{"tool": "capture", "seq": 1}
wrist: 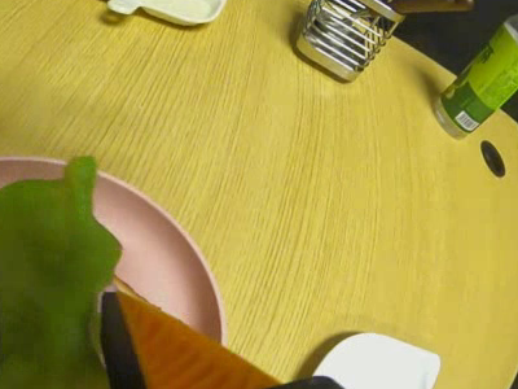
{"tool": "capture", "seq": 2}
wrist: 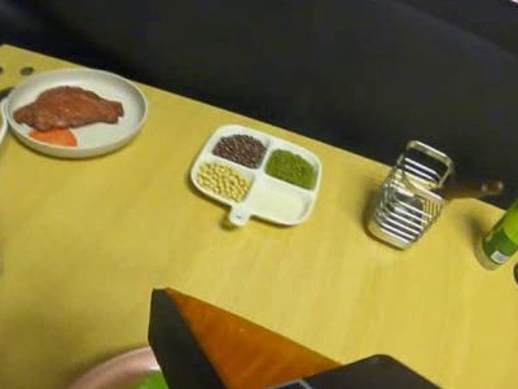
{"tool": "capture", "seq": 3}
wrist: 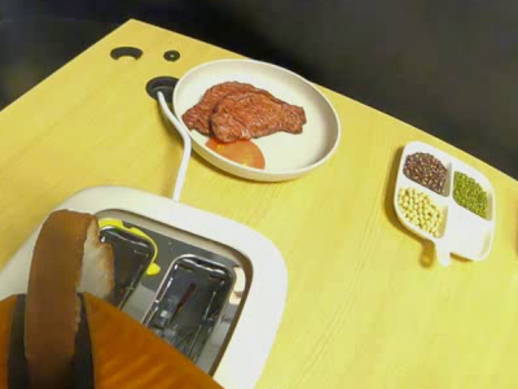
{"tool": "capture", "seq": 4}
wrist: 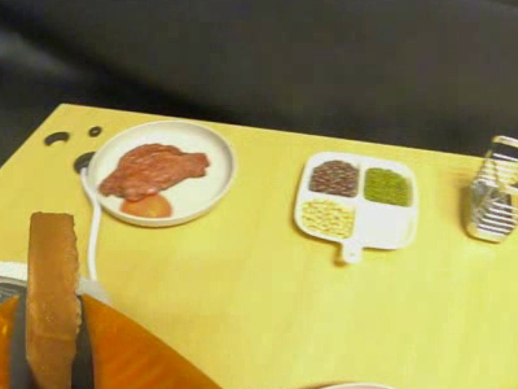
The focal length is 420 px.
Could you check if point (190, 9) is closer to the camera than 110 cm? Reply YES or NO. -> YES
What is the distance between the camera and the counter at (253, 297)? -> 45.4 cm
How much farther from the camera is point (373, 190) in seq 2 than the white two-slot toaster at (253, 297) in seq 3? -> 43.1 cm
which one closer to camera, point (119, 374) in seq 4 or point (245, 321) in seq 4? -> point (119, 374) in seq 4
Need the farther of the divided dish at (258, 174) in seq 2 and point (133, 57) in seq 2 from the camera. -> point (133, 57) in seq 2
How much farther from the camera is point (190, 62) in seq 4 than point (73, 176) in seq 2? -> 19.1 cm
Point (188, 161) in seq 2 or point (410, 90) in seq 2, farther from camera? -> point (410, 90) in seq 2
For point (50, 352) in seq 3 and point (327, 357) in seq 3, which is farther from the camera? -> point (327, 357) in seq 3
